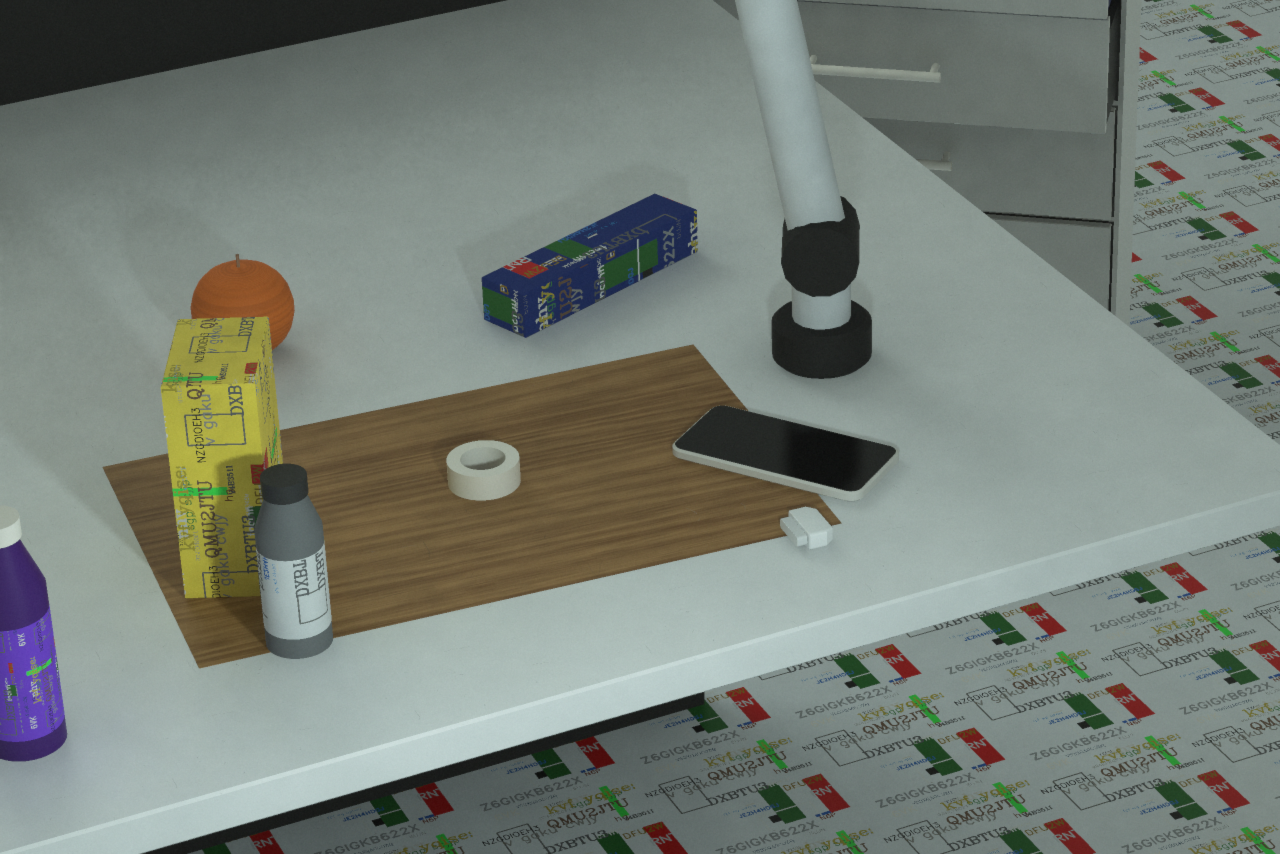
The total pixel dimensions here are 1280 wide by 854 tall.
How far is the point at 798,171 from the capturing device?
99.31 inches

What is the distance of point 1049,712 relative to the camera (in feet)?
12.056

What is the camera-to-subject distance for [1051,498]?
243.2 cm

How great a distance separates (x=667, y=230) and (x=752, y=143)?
0.236 meters

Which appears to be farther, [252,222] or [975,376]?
[252,222]

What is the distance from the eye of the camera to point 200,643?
7.576 ft

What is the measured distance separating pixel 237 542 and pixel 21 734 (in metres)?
0.220

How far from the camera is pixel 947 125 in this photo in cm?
399.4

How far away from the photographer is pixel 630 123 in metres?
2.993

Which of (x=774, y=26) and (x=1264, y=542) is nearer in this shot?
(x=774, y=26)

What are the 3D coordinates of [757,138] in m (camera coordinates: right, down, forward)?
(0.099, -0.242, 2.958)

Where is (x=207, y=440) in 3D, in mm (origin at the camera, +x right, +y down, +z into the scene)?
(-282, 9, 2297)

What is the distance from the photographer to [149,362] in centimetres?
265.1

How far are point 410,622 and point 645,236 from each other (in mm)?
512

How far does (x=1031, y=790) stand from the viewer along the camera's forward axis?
355.5 centimetres

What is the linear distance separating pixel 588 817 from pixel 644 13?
2.764 feet

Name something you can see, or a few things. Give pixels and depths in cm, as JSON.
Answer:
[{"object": "box", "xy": [220, 448], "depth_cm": 230.0}, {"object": "plug", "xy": [807, 528], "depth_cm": 238.3}]

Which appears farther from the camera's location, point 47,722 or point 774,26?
point 774,26
